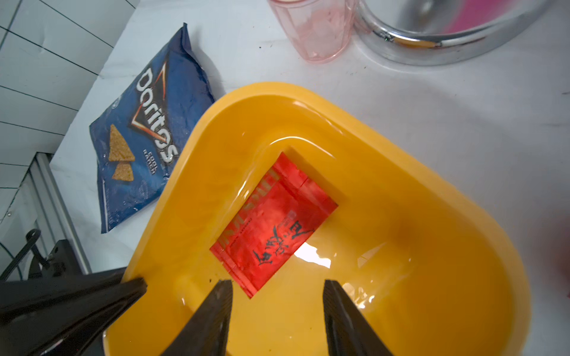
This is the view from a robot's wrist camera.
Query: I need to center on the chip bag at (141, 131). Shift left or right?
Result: left
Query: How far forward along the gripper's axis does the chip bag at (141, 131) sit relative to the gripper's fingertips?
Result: 193 millimeters
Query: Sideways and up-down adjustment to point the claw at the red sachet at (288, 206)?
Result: 5 millimeters to the right, then 5 millimeters up
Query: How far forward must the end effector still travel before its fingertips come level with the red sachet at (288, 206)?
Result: 60 millimeters
